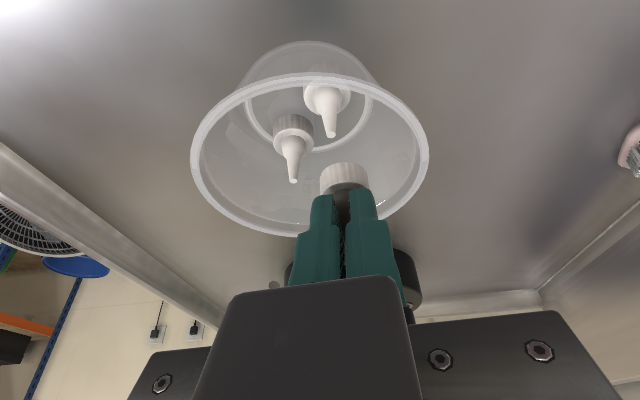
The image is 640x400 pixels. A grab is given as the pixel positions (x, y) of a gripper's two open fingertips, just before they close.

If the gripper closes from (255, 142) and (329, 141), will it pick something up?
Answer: Yes

